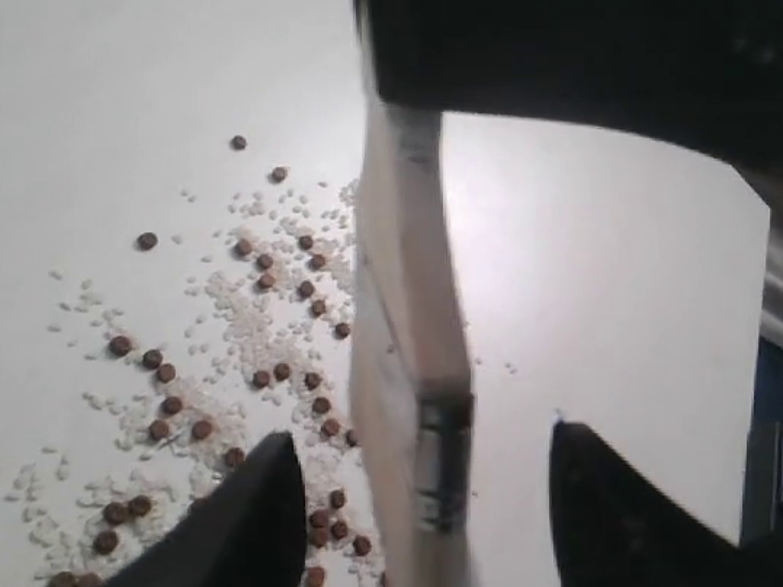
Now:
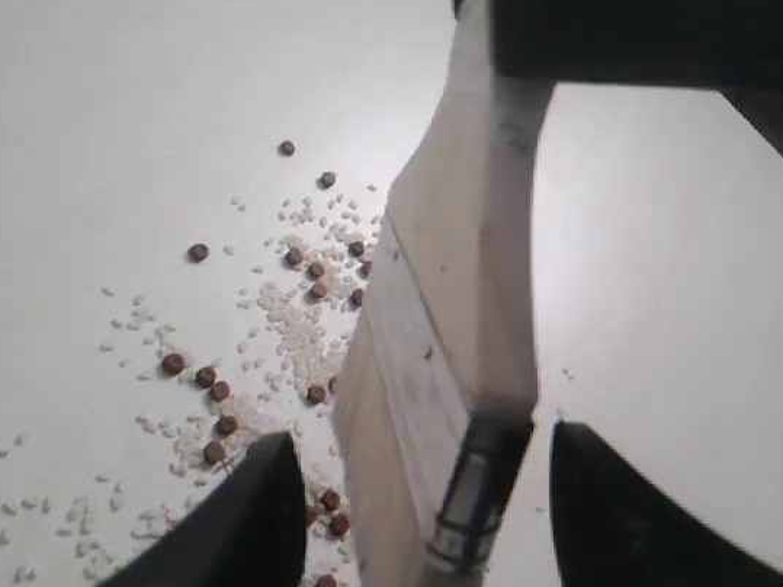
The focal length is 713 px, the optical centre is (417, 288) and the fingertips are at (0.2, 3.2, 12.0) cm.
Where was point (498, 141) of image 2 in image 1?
[401, 159]
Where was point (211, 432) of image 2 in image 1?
[156, 411]
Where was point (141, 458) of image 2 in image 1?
[87, 432]
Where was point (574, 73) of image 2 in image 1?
[454, 104]
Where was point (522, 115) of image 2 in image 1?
[419, 135]
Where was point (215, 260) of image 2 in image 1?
[164, 249]
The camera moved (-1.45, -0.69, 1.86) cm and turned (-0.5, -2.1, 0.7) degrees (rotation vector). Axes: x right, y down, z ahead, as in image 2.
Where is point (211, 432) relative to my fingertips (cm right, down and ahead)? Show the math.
In image 1: (156, 411)
Lens distortion: small
Without the rotation = (156, 411) rotated by (0.5, 2.1, -0.7) degrees = (187, 406)
Shift in y = 406 − 432 = -26 px
Pixels from centre = 406 − 288 = 118 px
Depth = (focal length × move down − pixels from centre × move ahead) / shift = (713 × (-0.69) − 118 × 1.86) / (-26) = (-491.97 − 219.48) / (-26) = -711.45 / (-26) = 27.4 cm
Right of the camera = (x − centre x) × depth / focal length = (211 − 417) × 27.4 / 713 = -7.9 cm
Down from the camera = (y − centre y) × depth / focal length = (432 − 288) × 27.4 / 713 = 5.5 cm
Offset = (right, down, depth) − fingertips = (-7.9, 5.5, 27.4) − (0.2, 3.2, 12.0) = (-8.1, 2.3, 15.4) cm
Would the fingertips close on that exact spot? no
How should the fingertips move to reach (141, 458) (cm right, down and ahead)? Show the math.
In image 1: (87, 432)
Lens distortion: small
Without the rotation = (87, 432) rotated by (0.5, 2.1, -0.7) degrees = (120, 427)
Shift in y = 427 − 458 = -31 px
Pixels from centre = 427 − 288 = 139 px
Depth = (focal length × move down − pixels from centre × move ahead) / shift = (713 × (-0.69) − 139 × 1.86) / (-31) = (-491.97 − 258.54) / (-31) = -750.51 / (-31) = 24.2 cm
Right of the camera = (x − centre x) × depth / focal length = (141 − 417) × 24.2 / 713 = -9.4 cm
Down from the camera = (y − centre y) × depth / focal length = (458 − 288) × 24.2 / 713 = 5.8 cm
Offset = (right, down, depth) − fingertips = (-9.4, 5.8, 24.2) − (0.2, 3.2, 12.0) = (-9.6, 2.6, 12.2) cm
Would the fingertips close on that exact spot? no
